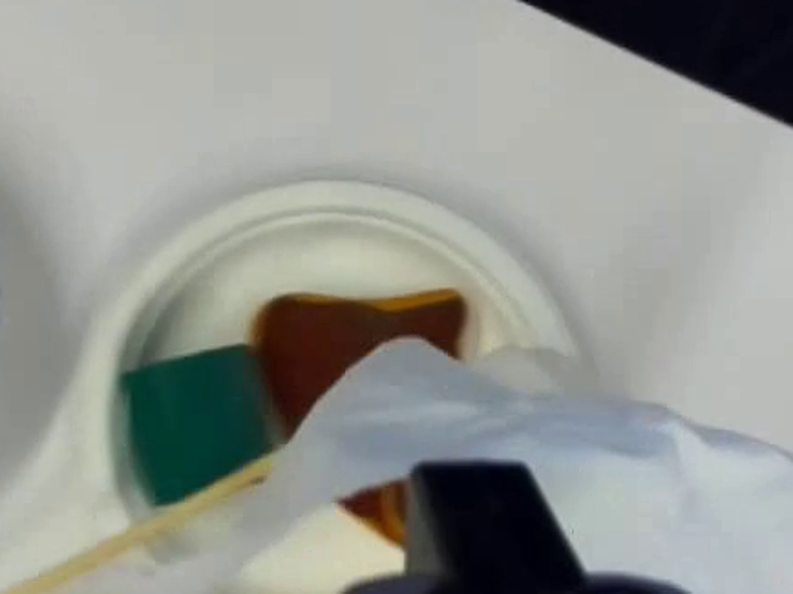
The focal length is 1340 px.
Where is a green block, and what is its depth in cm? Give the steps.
Location: (192, 397)
Endpoints: (129, 440), (265, 409)
Apparent size = √((265 - 129)² + (440 - 409)²) = 139 px
Physical size ≈ 4.0 cm
Distance from the camera = focal length × physical size / apparent size = 1340 × 4.0 / 139 = 38.6 cm
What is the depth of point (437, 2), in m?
0.413
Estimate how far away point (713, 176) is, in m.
0.406
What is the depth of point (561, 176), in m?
0.409
